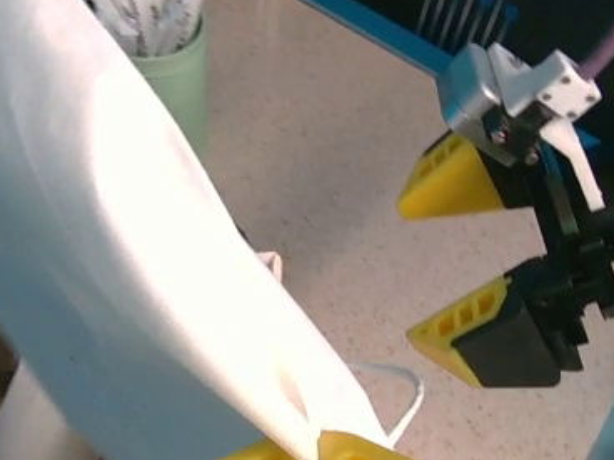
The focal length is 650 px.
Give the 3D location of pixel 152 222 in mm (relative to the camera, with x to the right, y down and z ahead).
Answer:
(-20, -1, 83)

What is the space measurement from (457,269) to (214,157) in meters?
0.29

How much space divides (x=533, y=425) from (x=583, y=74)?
1.378 ft

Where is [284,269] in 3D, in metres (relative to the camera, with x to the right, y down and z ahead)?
(-0.022, 0.039, 0.644)

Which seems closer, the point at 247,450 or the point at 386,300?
the point at 247,450

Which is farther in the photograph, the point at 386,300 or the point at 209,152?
the point at 209,152

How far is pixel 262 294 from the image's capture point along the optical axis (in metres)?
0.09

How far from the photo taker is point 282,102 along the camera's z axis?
78.2 centimetres

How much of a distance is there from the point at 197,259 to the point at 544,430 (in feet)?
1.85

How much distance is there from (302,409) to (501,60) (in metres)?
0.22

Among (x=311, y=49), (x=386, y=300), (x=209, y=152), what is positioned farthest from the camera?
(x=311, y=49)

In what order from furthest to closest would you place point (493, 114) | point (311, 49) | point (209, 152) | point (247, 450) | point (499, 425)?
point (311, 49)
point (209, 152)
point (499, 425)
point (493, 114)
point (247, 450)

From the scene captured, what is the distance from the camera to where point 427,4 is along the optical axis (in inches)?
33.90

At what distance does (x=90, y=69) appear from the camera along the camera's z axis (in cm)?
8.3

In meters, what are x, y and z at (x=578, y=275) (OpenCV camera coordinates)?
(0.116, 0.020, 0.277)

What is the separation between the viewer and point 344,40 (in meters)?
0.86

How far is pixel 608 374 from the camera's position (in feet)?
2.01

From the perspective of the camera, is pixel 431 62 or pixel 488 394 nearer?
pixel 488 394

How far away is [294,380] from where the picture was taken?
8.8 cm

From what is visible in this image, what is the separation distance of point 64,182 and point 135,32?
57.5 centimetres

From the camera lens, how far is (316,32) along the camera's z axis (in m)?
0.87

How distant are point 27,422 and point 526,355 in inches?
9.02

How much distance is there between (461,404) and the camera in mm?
579
